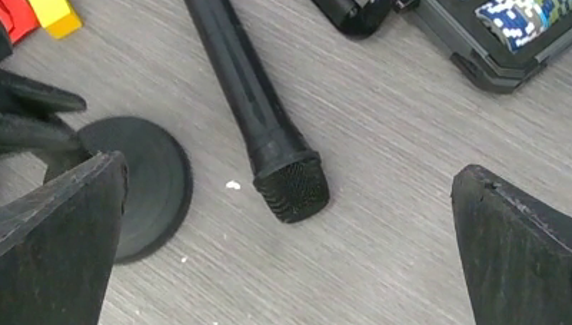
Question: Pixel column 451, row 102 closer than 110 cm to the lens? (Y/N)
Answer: Y

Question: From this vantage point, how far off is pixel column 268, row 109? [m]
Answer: 0.433 m

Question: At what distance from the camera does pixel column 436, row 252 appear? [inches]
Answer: 17.2 in

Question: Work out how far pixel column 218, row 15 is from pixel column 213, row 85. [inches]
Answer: 2.2 in

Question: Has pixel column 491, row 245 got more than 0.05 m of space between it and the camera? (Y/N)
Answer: Y

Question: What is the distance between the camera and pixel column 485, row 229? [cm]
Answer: 12.3 cm

